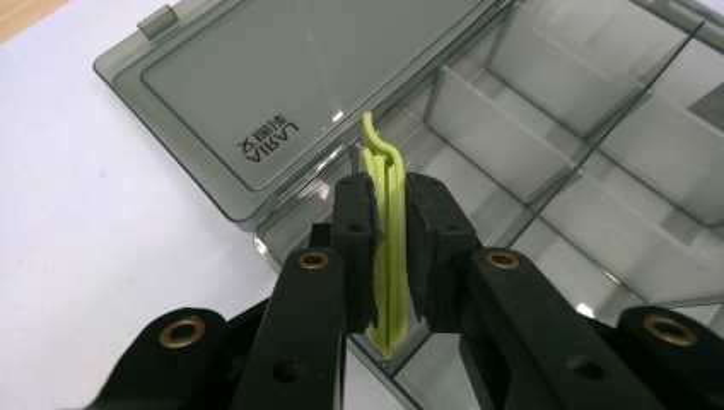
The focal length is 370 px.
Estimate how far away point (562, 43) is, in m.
0.154
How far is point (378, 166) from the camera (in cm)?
9.1
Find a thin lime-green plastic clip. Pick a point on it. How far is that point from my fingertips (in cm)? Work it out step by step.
Where the fingertips would meet: pixel (395, 211), depth ~ 11.2 cm
Thin lime-green plastic clip: pixel (388, 231), depth ~ 9.3 cm
Forward = object depth - fingertip depth = 9.3 - 11.2 = -1.9 cm
Right of the fingertips ~ -0.3 cm
Down from the fingertips ~ 0.5 cm
Total distance = sqrt(forward**2 + right**2 + down**2) = sqrt((-1.9)**2 + (-0.3)**2 + 0.5**2) = 2.0 cm
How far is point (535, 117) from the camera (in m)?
0.184
